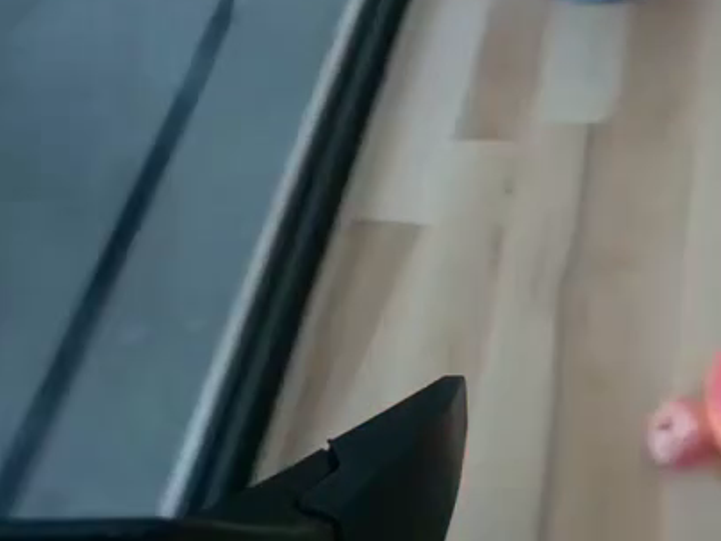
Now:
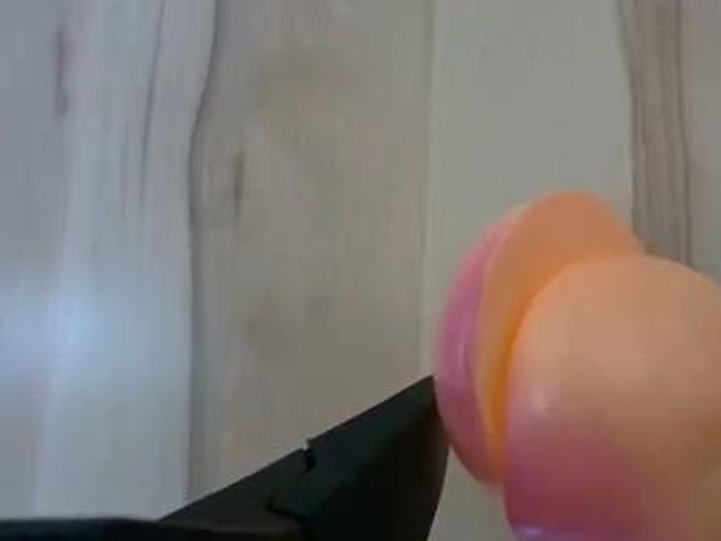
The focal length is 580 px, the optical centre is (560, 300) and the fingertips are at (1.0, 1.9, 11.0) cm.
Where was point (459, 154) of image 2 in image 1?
[693, 309]
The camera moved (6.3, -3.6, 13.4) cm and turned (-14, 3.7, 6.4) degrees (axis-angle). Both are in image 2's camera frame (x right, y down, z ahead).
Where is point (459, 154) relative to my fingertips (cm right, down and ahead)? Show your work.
Same point in image 1: (693, 309)
Lens distortion: small
Without the rotation = (693, 309) rotated by (14, -3.7, -6.4) degrees = (649, 153)
Shift in x = 649 - 459 = 190 px
Pixels from centre = 649 - 560 = 89 px
Depth = (focal length * move right - pixels from centre * move ahead) / shift = (580 * 6.3 - 89 * 13.4) / 190 = (3654 - 1192.6) / 190 = 2461.4 / 190 = 13.0 cm
Right of the camera = (x - centre x) * depth / focal length = (459 - 560) * 13.0 / 580 = -2.3 cm
Down from the camera = (y - centre y) * depth / focal length = (154 - 300) * 13.0 / 580 = -3.3 cm
From the fingertips = (right, down, depth) - fingertips = (-2.3, -3.3, 13.0) - (1.0, 1.9, 11.0) = (-3.3, -5.2, 2.0) cm
Is that point where the fingertips would close? no
